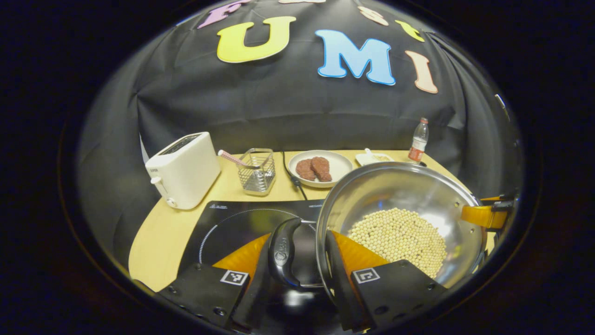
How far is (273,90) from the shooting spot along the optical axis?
0.477m

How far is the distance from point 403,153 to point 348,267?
0.729 metres

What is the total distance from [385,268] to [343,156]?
496mm

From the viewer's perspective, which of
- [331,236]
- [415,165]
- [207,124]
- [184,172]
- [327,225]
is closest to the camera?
[331,236]

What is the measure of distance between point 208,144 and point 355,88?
59.7 cm

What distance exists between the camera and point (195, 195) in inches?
13.46

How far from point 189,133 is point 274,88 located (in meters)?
0.438

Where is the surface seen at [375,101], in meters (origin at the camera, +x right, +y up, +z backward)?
(0.329, 0.327, -0.502)

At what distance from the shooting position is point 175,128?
49.8cm

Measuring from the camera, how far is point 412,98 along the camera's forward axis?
18.72 inches

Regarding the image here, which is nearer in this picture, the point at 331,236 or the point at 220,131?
the point at 331,236

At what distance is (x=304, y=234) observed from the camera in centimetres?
20.6

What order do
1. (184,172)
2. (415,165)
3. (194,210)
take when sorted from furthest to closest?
(194,210) → (184,172) → (415,165)

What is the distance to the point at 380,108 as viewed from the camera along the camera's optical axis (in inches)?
20.27

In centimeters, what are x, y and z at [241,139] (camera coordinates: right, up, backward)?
(-23.1, 14.4, -58.0)

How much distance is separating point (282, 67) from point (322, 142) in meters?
0.387

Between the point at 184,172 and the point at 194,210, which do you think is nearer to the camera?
the point at 184,172

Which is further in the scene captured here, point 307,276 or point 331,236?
point 307,276

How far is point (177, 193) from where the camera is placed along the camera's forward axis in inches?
11.59

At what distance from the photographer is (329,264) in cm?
9.2

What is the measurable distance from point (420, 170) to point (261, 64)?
612 millimetres

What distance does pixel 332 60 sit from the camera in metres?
0.417

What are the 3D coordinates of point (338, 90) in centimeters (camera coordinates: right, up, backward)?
(16.1, 34.9, -48.6)
